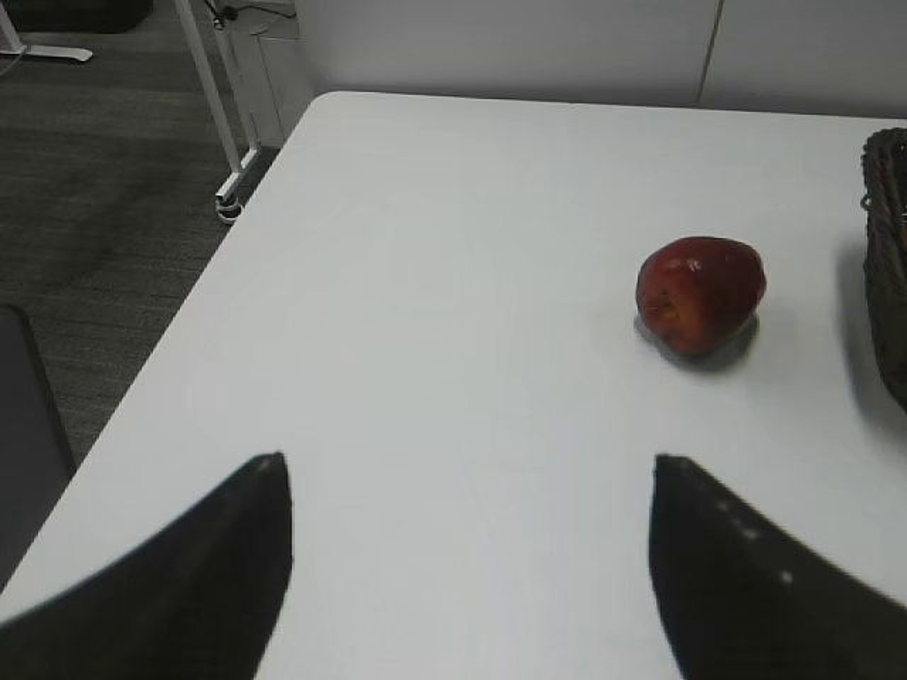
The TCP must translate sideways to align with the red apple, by 143 millimeters to the right.
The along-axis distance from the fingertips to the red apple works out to 304 millimeters.
